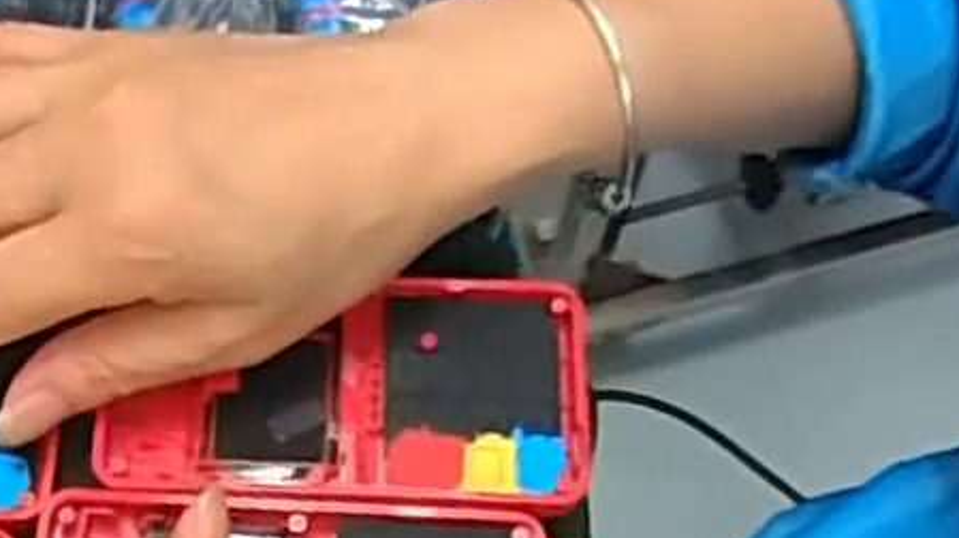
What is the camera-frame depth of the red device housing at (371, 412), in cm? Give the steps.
Edge pixels: (93, 415), (593, 428)
Physical size across the line of sight ≈ 12.9 cm
Size in the image = √((593 − 93)² + (428 − 415)²) = 500 px
Focal length ≈ 1470 px
Depth = focal length × physical size / size in the image = 1470 × 12.9 / 500 = 37.9 cm
